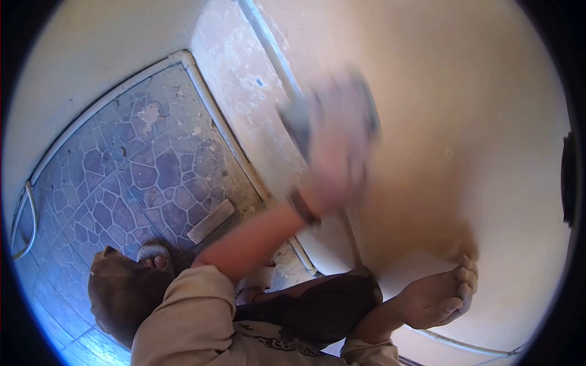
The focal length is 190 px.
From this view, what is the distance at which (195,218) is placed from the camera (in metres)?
0.439

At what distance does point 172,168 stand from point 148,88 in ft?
0.712

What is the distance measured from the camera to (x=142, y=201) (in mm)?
353

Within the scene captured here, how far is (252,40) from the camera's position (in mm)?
210

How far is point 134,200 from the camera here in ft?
1.113

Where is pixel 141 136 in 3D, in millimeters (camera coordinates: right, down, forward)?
(-350, -104, 333)

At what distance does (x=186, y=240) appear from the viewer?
1.395 ft

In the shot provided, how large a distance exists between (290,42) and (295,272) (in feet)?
2.291

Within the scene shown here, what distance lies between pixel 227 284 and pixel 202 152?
0.325 m

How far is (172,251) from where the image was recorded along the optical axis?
40.5cm

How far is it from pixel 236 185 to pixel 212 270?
298 mm

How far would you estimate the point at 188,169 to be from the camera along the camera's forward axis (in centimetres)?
41.6

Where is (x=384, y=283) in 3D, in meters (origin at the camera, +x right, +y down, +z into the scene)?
(0.203, 0.221, 0.318)

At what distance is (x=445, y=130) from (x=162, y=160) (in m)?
0.508

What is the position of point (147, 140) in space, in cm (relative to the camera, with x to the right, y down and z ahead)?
(-33.7, -9.4, 34.5)

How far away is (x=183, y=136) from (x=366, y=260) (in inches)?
19.76

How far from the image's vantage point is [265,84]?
0.257m

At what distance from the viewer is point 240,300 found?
49.8cm
